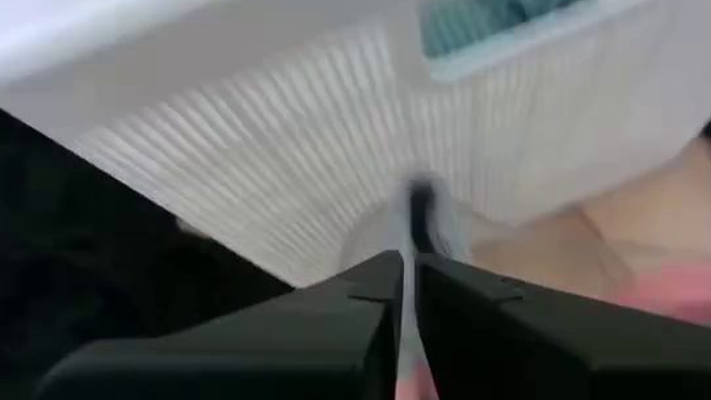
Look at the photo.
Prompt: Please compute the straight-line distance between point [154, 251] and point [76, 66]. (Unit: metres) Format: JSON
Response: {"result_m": 0.235}

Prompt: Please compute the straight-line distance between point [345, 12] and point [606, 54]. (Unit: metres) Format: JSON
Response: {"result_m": 0.100}

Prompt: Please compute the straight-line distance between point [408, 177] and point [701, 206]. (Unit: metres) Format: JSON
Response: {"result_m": 0.202}

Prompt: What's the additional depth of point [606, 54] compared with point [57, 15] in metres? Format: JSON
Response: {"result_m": 0.056}

